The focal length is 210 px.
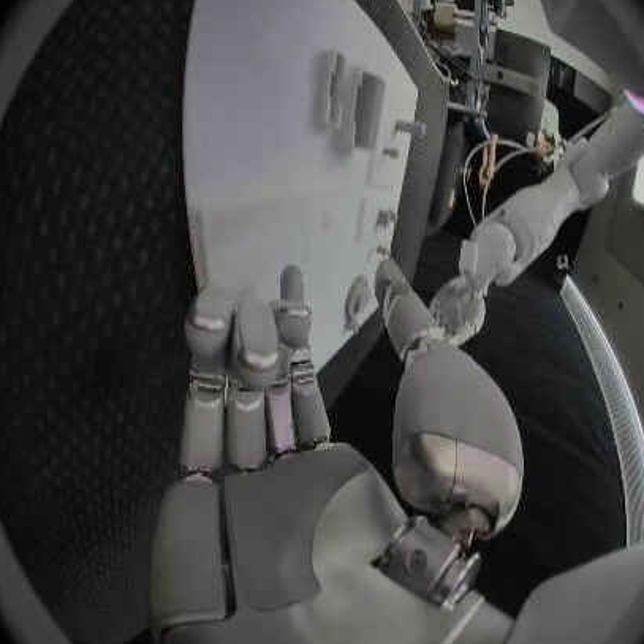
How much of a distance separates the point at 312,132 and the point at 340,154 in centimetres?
4.8

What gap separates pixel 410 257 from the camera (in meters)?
0.590

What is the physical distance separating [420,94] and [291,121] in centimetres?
34.1

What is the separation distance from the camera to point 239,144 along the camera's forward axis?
0.371ft

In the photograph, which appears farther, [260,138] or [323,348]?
[323,348]

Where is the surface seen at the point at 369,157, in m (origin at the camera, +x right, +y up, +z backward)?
(0.057, 0.165, -0.230)

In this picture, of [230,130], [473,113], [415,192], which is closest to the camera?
[230,130]

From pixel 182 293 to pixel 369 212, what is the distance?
0.251 m

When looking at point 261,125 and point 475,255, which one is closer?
point 261,125

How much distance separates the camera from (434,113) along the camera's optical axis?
37.7cm

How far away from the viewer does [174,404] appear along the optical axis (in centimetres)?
13.8

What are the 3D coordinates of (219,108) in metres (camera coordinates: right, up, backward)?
(-0.062, 0.100, -0.093)

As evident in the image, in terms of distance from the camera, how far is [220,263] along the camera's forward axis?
5.33 inches

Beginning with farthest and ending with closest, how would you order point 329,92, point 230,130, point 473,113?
point 473,113 → point 329,92 → point 230,130

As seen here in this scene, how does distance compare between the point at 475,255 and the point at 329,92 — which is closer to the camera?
the point at 329,92

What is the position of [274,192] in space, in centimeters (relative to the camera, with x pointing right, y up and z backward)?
(-3.7, 8.0, -15.0)

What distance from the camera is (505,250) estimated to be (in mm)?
282

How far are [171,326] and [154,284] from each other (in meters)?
0.027

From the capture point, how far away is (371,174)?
249mm

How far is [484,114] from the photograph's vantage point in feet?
2.170

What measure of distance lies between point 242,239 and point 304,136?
8.6 cm

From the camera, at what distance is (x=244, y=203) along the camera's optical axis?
0.438ft

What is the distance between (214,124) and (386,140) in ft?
0.777
